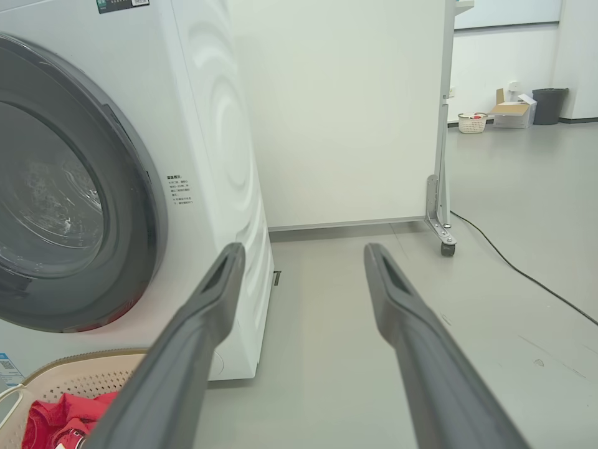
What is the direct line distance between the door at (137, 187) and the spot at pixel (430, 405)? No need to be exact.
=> 456 millimetres
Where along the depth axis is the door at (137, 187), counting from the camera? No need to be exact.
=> 427 millimetres
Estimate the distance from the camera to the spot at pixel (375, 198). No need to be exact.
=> 1090 millimetres
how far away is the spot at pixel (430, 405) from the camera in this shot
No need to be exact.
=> 59 millimetres
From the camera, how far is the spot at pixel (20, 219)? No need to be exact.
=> 522 millimetres
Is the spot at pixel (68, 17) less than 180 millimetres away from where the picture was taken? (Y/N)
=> N
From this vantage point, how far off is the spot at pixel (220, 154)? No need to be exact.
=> 560 millimetres
